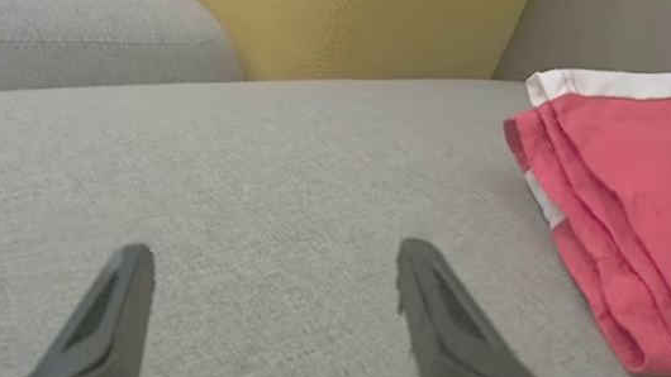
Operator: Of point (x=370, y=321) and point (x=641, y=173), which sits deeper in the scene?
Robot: point (x=641, y=173)
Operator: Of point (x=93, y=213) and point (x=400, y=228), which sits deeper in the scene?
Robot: point (x=400, y=228)
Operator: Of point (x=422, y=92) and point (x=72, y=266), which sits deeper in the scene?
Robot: point (x=422, y=92)
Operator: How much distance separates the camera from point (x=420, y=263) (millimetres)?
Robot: 100
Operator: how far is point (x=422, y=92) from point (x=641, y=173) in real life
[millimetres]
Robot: 214
